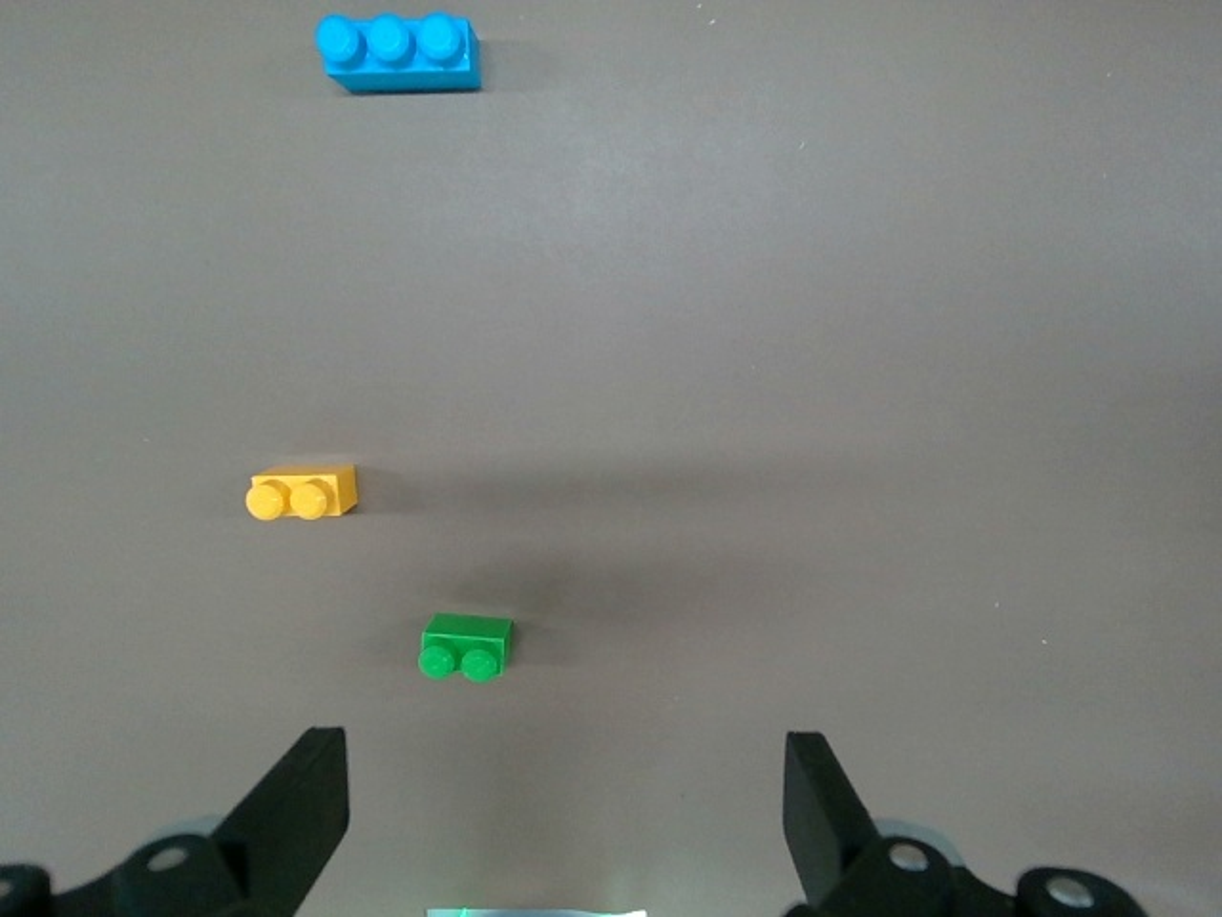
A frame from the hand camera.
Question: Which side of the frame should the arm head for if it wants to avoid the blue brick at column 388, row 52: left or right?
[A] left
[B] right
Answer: B

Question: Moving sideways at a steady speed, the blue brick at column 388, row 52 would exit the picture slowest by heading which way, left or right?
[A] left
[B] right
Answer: B

